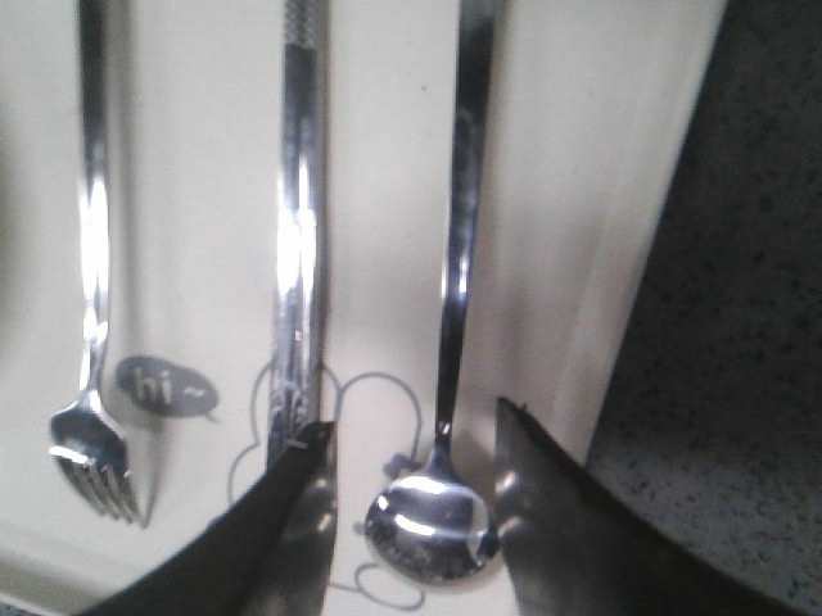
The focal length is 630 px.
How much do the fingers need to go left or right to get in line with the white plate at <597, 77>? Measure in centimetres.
right 3.7
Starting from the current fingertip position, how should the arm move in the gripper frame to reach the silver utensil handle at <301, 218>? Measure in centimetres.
left 3.0, up 3.3 and forward 5.6
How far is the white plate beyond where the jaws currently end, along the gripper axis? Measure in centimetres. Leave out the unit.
4.3
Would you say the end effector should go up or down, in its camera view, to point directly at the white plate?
up
